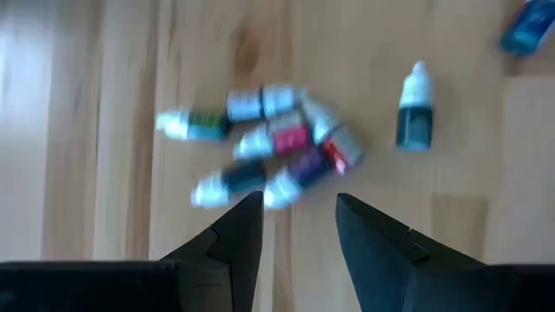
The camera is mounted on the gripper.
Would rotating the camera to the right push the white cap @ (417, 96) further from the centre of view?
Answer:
No.
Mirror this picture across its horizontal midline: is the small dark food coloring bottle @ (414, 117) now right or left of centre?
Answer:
Right.
